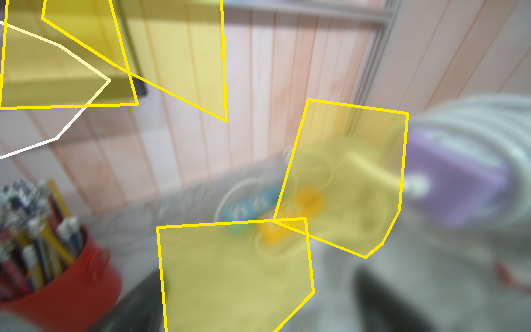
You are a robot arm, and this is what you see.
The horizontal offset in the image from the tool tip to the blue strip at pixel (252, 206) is 18 mm left.
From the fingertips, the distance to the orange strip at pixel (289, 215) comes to 297 mm.
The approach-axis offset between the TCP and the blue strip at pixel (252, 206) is 266 mm.
